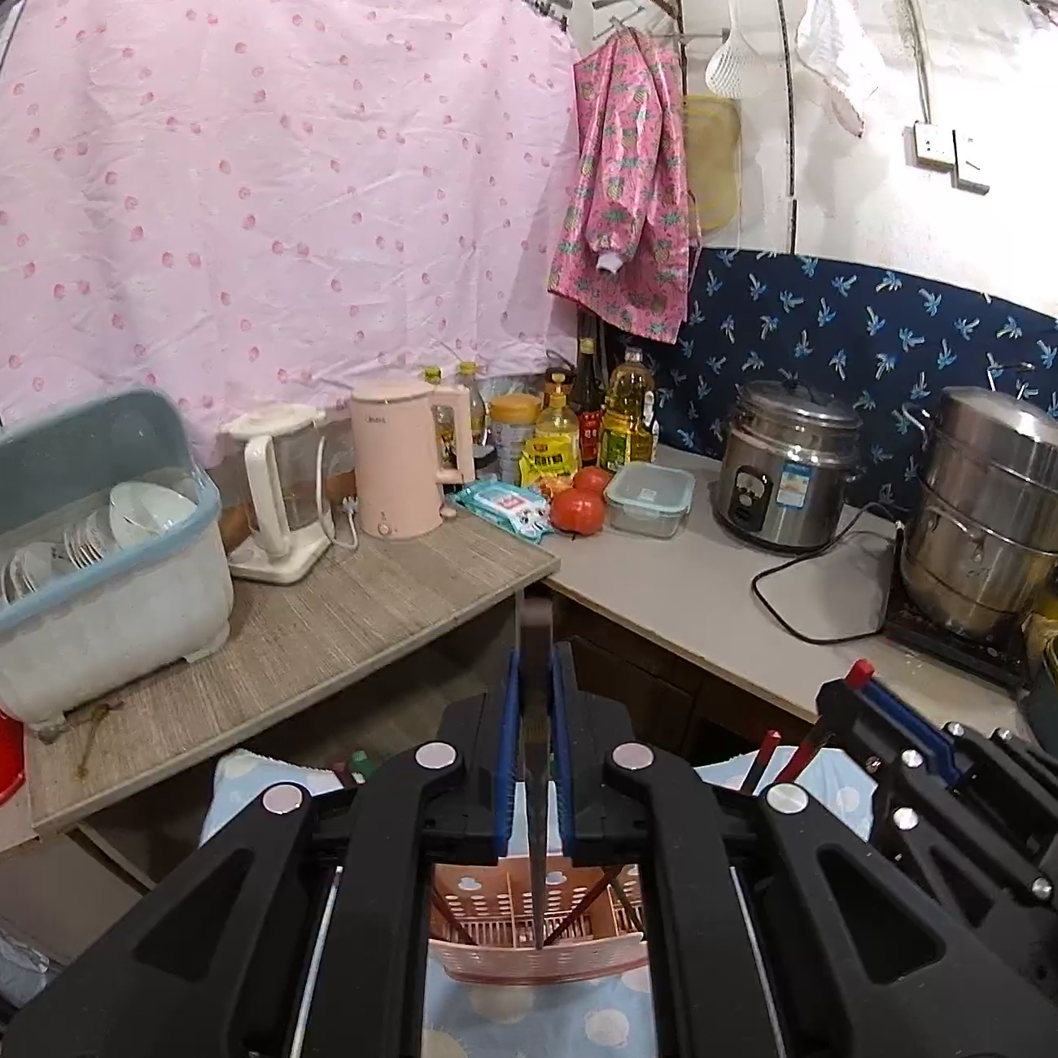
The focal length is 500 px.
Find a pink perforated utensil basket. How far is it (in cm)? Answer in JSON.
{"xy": [491, 902], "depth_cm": 30.0}
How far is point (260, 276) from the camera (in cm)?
60.3
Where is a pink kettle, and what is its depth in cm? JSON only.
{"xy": [400, 472], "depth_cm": 74.4}
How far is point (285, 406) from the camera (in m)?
0.693
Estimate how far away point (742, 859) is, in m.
0.065
